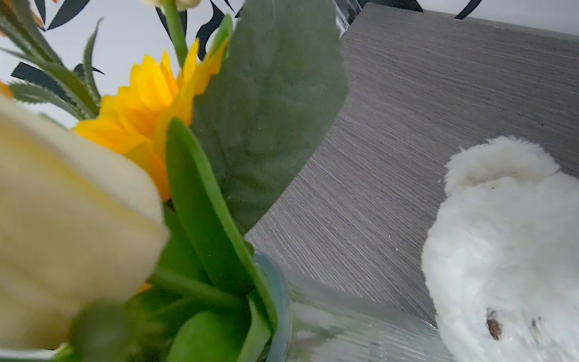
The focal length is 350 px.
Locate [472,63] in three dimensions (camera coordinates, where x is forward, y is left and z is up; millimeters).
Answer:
(360, -189, 112)

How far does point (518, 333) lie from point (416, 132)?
0.24m

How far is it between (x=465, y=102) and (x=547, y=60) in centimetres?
7.2

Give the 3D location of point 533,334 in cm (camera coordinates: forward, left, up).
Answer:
(15.4, -11.1, -6.5)

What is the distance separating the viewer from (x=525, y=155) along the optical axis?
20.2 cm

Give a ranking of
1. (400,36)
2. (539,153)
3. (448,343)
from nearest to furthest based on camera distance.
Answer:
(539,153)
(448,343)
(400,36)

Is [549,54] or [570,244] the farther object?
[549,54]

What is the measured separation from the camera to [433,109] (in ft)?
1.20

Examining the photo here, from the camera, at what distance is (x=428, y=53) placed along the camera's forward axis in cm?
40.3

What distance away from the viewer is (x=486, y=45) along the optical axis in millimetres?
358

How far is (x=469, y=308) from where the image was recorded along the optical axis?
18.0 cm

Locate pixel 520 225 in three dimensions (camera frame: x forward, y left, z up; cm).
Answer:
(17.9, -12.1, -2.2)

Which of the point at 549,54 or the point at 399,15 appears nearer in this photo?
the point at 549,54

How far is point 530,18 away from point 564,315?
11.62 inches

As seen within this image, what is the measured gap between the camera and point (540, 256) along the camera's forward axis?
6.48 inches

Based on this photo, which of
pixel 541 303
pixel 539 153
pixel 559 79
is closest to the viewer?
pixel 541 303

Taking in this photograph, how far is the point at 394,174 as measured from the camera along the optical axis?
36.3 centimetres

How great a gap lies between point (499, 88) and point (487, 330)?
0.792 ft

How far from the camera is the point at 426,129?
362 millimetres

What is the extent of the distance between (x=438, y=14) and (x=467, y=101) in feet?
0.46

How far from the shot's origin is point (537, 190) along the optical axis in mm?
188

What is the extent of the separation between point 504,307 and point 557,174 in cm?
8.3

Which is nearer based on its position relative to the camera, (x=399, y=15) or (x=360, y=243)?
(x=360, y=243)
